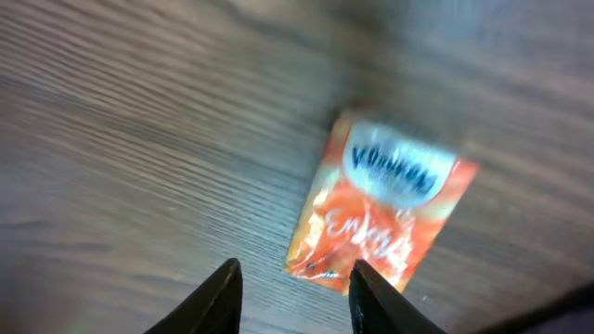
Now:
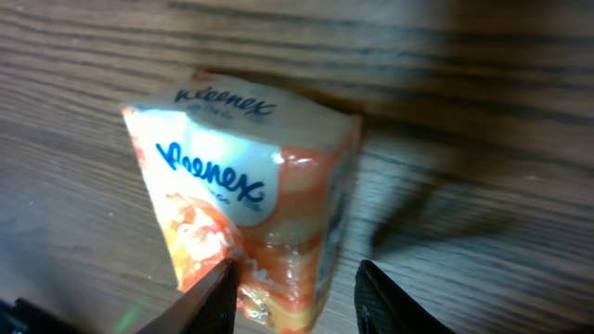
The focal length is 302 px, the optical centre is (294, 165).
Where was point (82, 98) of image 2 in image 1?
[214, 101]
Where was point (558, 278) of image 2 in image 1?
[544, 265]
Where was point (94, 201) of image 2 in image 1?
[156, 194]
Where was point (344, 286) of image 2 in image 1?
hidden
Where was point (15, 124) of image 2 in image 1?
[102, 109]
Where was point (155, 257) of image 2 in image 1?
[202, 255]
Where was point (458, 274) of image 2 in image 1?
[486, 264]
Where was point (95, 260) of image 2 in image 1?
[106, 259]
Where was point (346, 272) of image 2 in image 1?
hidden
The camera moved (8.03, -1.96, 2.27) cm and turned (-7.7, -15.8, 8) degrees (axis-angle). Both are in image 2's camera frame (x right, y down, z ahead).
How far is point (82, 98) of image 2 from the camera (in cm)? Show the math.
Match in image 1: (214, 101)
Lens distortion: small
Corrected for the turn = (214, 101) rotated by (7.7, 15.8, -8) degrees = (287, 66)
Parallax in x = 287 − 82 = 205 px
Pixels from centre = 287 − 294 = -7 px
Depth = (focal length × move right − pixels from centre × move ahead) ÷ parallax = (302 × 8.03 − (-7) × 2.27) ÷ 205 = (2425.06 − (-15.89)) ÷ 205 = 2440.95 ÷ 205 = 11.9 cm
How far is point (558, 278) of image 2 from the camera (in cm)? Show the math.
Match in image 1: (544, 265)
Lens distortion: small
Corrected for the turn = (544, 265) rotated by (7.7, 15.8, -8) degrees = (732, 195)
Parallax in x = 732 − 558 = 174 px
Pixels from centre = 732 − 294 = 438 px
Depth = (focal length × move right − pixels from centre × move ahead) ÷ parallax = (302 × 8.03 − 438 × 2.27) ÷ 174 = (2425.06 − 994.26) ÷ 174 = 1430.8 ÷ 174 = 8.2 cm
